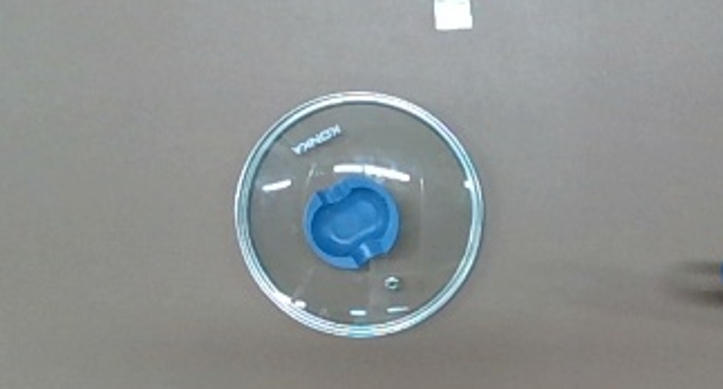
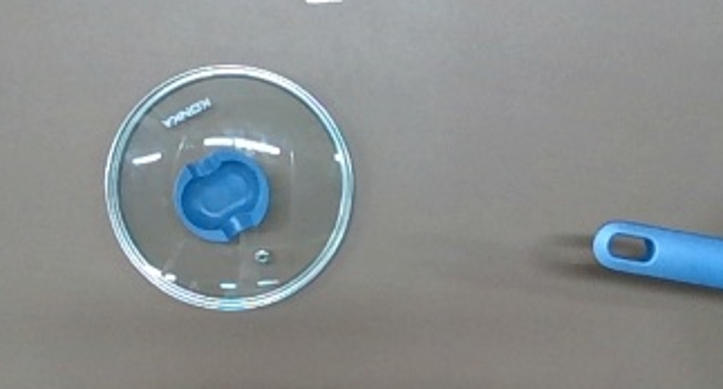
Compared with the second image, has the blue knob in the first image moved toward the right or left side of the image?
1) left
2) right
2
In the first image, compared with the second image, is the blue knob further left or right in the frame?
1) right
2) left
1
